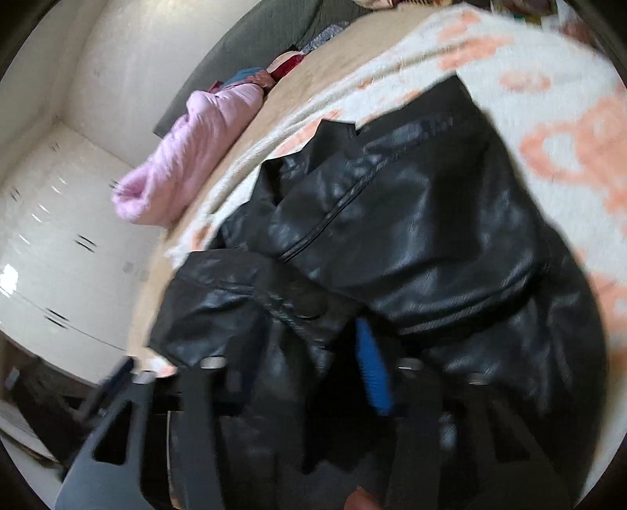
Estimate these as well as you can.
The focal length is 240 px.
[request] From where the camera sits, does pixel (386, 360) lie nearer than the jacket at (411, 219)? Answer yes or no.
[reply] yes
[request] From where the camera sits, does pixel (322, 150) lie nearer than pixel (312, 181)? Answer yes or no.
[reply] no
[request] From where the camera sits, does pixel (510, 276) lie nearer than pixel (405, 214)? Answer yes or no.
[reply] yes
[request] From where the camera sits, does pixel (508, 283) lie nearer than pixel (415, 230)? Answer yes or no.
[reply] yes
